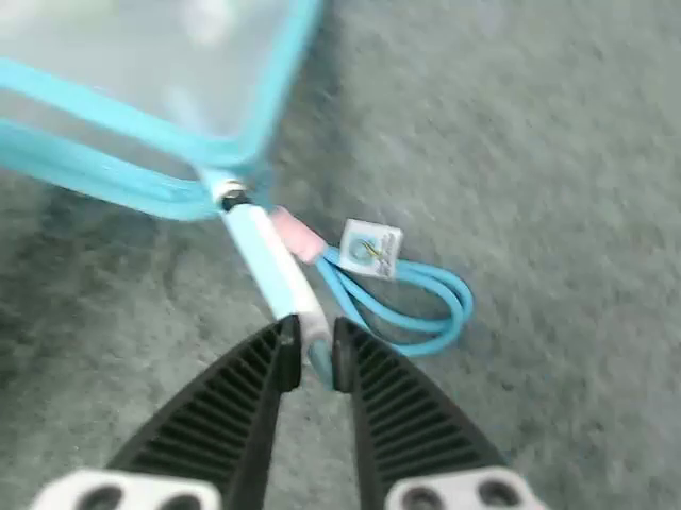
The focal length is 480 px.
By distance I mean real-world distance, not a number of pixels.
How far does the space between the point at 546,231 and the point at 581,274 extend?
0.031 metres

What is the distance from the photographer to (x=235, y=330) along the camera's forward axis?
23.6 cm

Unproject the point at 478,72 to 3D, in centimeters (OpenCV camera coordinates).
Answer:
(7.9, -11.3, 29.7)

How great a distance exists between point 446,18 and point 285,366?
0.268m

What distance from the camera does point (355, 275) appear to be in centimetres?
25.3

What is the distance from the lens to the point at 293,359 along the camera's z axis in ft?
0.394

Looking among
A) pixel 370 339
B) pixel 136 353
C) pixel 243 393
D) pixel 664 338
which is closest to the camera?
pixel 243 393

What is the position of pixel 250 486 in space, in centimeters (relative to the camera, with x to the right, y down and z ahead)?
(-1.8, 4.1, 8.6)

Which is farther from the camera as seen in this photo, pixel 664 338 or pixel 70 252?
pixel 664 338

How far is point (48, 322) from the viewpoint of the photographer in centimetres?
22.6

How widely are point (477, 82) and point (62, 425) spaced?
287 mm

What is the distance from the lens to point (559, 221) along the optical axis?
0.907ft

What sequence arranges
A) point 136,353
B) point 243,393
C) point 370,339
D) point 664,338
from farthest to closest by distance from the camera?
1. point 664,338
2. point 136,353
3. point 370,339
4. point 243,393

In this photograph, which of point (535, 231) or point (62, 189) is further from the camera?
point (535, 231)

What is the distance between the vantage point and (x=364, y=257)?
254 millimetres

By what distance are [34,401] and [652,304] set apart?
0.319 metres

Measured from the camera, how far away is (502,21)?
1.016ft

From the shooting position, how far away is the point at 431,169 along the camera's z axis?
275 millimetres

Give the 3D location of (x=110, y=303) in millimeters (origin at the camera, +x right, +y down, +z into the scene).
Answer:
(-116, 23, 231)

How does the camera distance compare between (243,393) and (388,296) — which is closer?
(243,393)

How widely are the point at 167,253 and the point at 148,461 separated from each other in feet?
0.578

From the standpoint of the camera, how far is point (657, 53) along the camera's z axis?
1.051 ft

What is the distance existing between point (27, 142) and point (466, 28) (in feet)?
0.830
